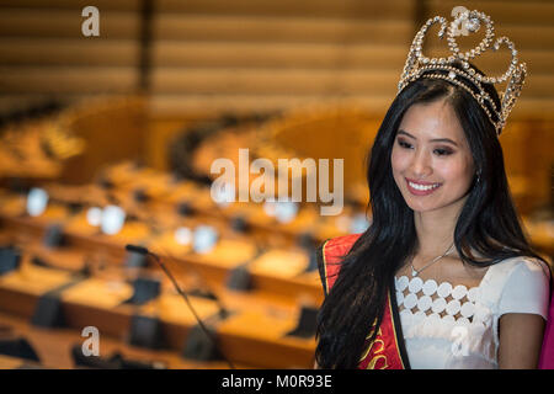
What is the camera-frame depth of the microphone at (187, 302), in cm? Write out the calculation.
Edges: (126, 244), (234, 366)
Physical span across the view ≈ 27.1 cm
Span in pixels = √((234 - 126)² + (366 - 244)²) = 163 px
Focal length ≈ 2350 px
Depth = focal length × physical span / span in pixels = 2350 × 27.1 / 163 = 390.7 cm
